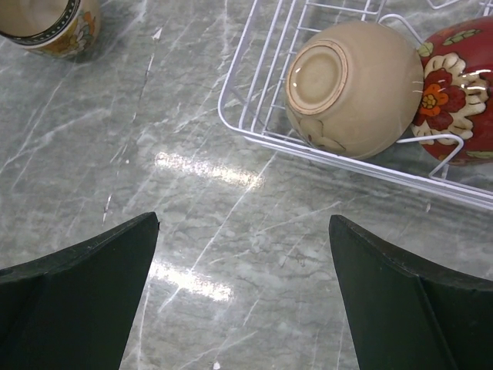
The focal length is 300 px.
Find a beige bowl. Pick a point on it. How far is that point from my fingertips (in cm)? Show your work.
Where the fingertips would meet: pixel (241, 220), depth ≈ 14.9 cm
Beige bowl: pixel (353, 86), depth ≈ 20.2 cm
Forward = object depth - fingertip depth = 20.2 - 14.9 = 5.3 cm
Right of the fingertips ≈ 7.3 cm
Down from the fingertips ≈ -8.3 cm
Distance = √(forward² + right² + down²) = √(5.3² + 7.3² + (-8.3)²) = 12.3 cm
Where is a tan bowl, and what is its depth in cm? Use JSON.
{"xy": [58, 28], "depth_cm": 32.7}
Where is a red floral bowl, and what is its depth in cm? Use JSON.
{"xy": [456, 107], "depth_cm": 20.6}
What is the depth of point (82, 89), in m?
0.386
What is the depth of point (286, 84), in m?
0.238
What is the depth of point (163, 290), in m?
0.327
